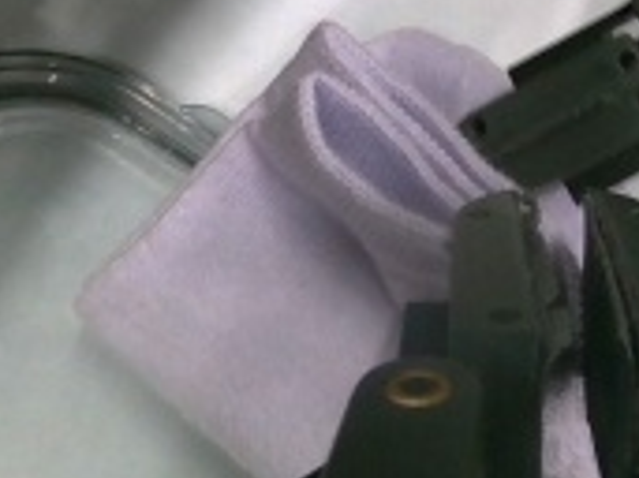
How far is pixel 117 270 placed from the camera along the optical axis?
0.342 ft

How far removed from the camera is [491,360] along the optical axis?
0.074 meters

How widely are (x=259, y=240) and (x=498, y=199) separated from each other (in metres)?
0.029

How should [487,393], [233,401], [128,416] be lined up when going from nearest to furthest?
[487,393], [233,401], [128,416]

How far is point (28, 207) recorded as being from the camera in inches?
5.69

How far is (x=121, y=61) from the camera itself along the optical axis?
0.504ft

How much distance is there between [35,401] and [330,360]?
0.059 meters

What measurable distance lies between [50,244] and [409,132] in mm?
72

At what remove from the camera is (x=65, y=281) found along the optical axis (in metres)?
0.144

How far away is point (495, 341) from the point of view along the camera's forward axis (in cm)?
7.4

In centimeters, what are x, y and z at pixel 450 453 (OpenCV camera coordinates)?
(1.0, 1.6, 6.1)

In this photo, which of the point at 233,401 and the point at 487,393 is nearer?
the point at 487,393

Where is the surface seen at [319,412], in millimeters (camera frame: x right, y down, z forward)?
(1, 22, 106)

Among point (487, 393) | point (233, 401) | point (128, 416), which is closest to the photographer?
point (487, 393)

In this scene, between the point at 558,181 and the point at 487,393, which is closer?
the point at 487,393

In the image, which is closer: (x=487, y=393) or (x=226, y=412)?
(x=487, y=393)

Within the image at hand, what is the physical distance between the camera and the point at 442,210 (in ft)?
0.329

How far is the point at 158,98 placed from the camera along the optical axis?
0.152 meters

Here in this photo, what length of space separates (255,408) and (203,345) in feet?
0.034

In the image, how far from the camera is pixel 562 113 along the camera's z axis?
0.123 metres

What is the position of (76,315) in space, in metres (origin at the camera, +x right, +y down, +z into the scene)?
(-0.039, 0.012, 0.144)

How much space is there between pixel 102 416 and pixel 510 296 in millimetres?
86
